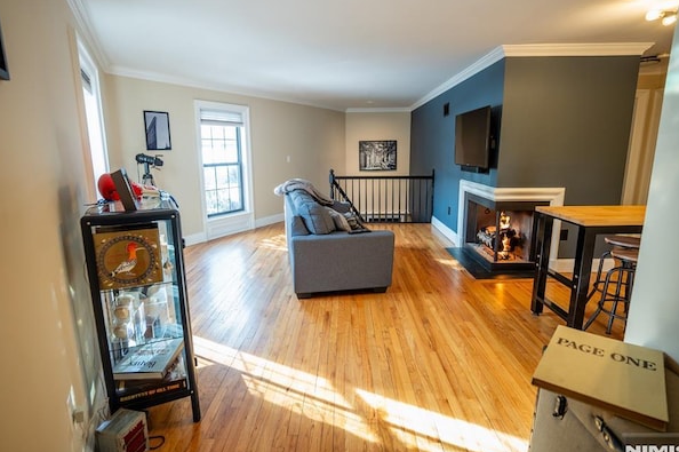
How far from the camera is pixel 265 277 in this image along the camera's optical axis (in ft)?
12.8

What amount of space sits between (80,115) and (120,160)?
8.44ft

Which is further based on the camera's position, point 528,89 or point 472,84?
point 472,84

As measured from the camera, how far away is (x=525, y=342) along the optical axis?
256 cm

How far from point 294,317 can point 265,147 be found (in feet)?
13.7

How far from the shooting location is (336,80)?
16.4 feet

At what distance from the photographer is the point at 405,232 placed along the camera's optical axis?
609 cm

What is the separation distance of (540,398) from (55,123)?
220 cm

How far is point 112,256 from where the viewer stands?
148 centimetres

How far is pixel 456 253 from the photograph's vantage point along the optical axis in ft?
15.5

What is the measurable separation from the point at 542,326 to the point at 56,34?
3707mm

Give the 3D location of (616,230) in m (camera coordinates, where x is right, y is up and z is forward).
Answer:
(1.84, -0.03, 2.37)

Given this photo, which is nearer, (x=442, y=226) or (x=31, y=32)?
(x=31, y=32)

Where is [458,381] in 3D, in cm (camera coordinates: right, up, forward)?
(72, -94, 213)

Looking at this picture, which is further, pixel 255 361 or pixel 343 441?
pixel 255 361

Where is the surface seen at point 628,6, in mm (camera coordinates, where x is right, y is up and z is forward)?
(2091, 1593, 2581)

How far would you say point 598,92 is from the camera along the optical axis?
3.68 m

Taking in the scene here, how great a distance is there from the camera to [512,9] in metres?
2.57

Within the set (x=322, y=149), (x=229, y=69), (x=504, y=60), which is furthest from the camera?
(x=322, y=149)

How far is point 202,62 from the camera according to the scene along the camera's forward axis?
12.9 ft

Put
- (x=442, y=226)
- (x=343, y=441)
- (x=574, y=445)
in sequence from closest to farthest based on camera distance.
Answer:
1. (x=574, y=445)
2. (x=343, y=441)
3. (x=442, y=226)

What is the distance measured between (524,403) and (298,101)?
20.9ft

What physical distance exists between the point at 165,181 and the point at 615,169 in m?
5.52
